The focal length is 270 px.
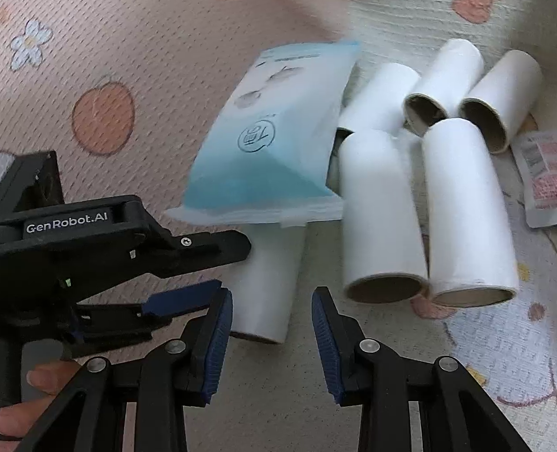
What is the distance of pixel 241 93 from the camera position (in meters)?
0.163

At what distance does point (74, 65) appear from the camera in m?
0.163

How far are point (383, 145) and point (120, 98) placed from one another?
21.6 centimetres

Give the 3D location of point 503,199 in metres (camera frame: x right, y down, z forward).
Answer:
(0.107, -0.012, 0.096)

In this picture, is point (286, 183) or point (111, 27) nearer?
point (286, 183)

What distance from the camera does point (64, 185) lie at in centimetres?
17.8

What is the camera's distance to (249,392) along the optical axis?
13.9cm

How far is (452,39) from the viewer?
0.158 m

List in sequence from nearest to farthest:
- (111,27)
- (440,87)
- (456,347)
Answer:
(456,347) → (440,87) → (111,27)

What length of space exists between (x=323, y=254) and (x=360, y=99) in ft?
0.382

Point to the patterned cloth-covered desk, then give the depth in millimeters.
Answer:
[135,57], 190 millimeters

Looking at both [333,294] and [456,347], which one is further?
[333,294]

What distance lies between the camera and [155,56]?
19.8cm

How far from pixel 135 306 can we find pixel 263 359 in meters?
0.082

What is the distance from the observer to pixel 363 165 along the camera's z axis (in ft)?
0.462

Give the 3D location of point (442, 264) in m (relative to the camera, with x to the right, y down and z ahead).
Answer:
(0.070, 0.016, 0.100)

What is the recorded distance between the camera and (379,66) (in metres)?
0.196

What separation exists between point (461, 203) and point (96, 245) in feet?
0.484
